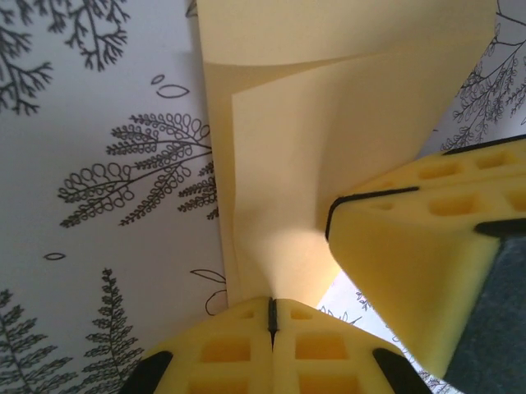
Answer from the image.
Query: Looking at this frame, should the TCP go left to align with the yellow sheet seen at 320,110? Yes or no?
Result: No.
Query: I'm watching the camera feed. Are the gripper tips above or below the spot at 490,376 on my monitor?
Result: Above.
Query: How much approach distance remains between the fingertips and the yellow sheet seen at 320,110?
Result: About 0.012 meters.
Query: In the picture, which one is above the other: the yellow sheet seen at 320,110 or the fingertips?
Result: The yellow sheet seen at 320,110.
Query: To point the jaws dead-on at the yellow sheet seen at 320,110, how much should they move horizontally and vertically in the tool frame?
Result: Right 0.012 meters, up 0.056 meters.
